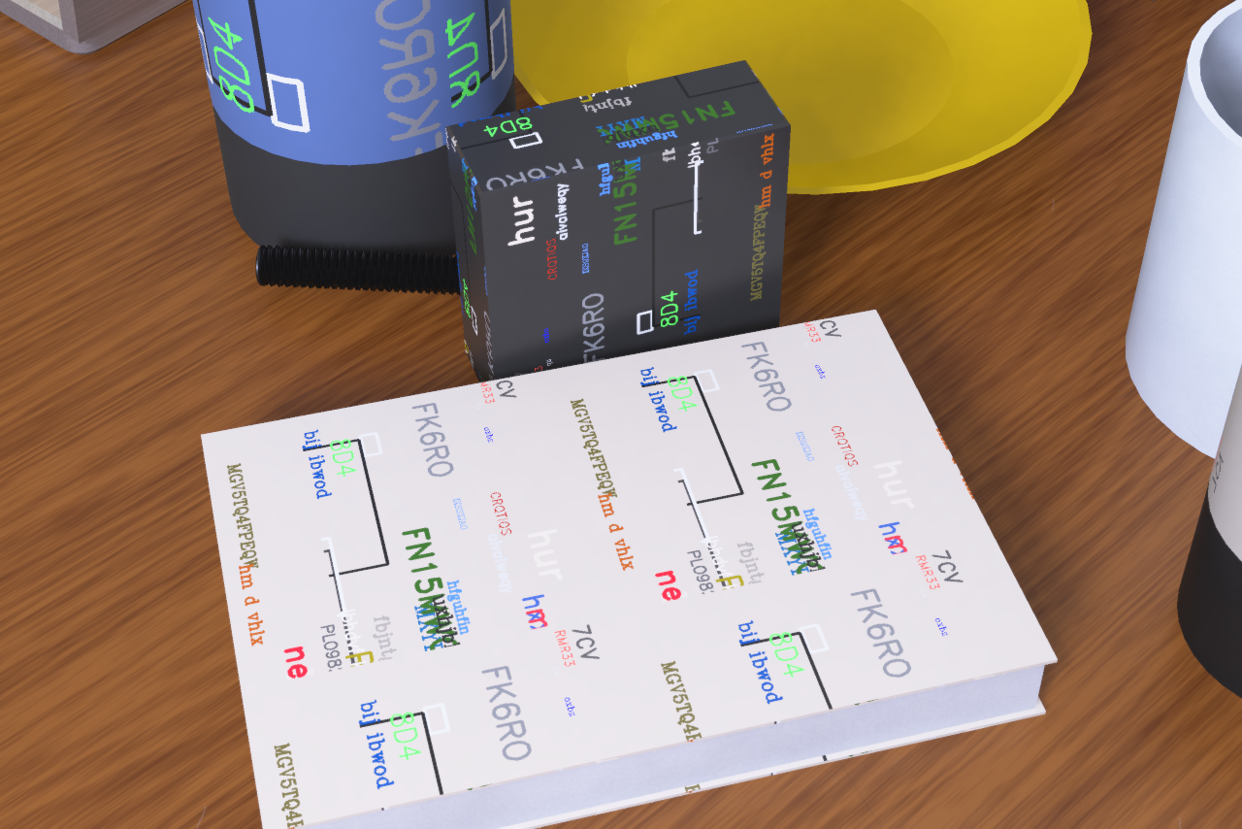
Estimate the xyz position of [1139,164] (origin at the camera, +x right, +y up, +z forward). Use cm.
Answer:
(15.8, 7.6, 62.1)

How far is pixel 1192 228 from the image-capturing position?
503 mm

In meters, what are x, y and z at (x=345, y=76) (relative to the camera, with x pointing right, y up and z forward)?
(-0.073, 0.089, 0.540)

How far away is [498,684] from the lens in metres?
0.458

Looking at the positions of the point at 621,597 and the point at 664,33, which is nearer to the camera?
the point at 621,597

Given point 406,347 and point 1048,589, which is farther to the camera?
point 406,347

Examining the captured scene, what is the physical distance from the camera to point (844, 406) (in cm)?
52.0

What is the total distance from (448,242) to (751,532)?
15.1 cm

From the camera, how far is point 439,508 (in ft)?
1.629

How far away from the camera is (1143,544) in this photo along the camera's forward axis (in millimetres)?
513

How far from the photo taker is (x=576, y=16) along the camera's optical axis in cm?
65.9

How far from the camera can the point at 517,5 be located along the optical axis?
0.645m

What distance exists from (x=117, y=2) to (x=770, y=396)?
0.276 meters

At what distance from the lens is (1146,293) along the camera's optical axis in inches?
21.16

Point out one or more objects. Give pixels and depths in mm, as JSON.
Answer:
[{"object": "box", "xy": [620, 221], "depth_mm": 511}]

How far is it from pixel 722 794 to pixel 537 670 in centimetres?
5.0

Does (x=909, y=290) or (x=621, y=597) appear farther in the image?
(x=909, y=290)

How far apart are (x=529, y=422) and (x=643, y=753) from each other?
10.3 centimetres
